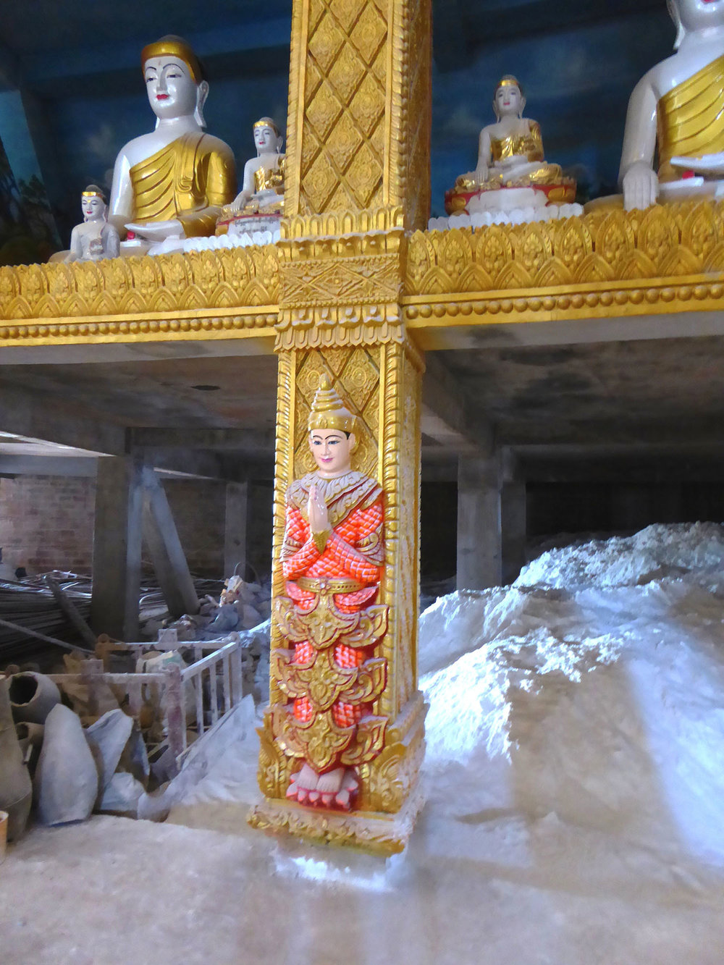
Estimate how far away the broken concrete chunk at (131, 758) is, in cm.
306.2
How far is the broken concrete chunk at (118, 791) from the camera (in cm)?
269.3
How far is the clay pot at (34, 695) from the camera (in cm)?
305.7
